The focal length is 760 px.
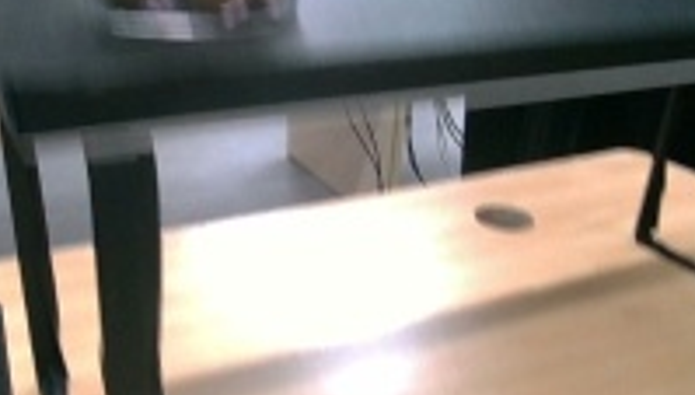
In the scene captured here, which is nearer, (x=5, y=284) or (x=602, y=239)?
(x=5, y=284)

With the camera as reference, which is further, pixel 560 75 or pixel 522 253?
pixel 522 253

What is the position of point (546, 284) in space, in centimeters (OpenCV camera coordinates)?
(13.3, 6.0, 51.9)

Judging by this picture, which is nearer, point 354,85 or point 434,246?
point 354,85

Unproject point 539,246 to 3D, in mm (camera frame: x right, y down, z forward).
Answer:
(142, 38, 580)

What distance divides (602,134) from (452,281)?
1.00 meters

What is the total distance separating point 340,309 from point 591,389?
153mm

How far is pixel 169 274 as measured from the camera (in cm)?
49.9

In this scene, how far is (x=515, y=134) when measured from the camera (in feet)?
5.41

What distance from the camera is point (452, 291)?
50.3 cm

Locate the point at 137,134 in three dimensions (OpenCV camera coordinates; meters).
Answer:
(-0.050, -0.015, 0.181)

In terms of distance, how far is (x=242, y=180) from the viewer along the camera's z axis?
2.23 m

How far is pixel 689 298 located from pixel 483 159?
4.249ft

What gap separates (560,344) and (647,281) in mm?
123

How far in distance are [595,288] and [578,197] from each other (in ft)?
0.58

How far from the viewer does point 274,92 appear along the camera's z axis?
0.19 meters

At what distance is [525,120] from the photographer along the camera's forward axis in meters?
1.60

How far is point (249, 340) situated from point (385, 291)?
108 millimetres

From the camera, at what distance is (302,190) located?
7.151 feet

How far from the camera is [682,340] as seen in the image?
0.46 m

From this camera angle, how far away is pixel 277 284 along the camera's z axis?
1.625 ft

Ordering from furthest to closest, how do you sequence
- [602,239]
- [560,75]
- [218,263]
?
[602,239] > [218,263] > [560,75]

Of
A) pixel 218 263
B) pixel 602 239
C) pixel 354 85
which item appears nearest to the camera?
pixel 354 85
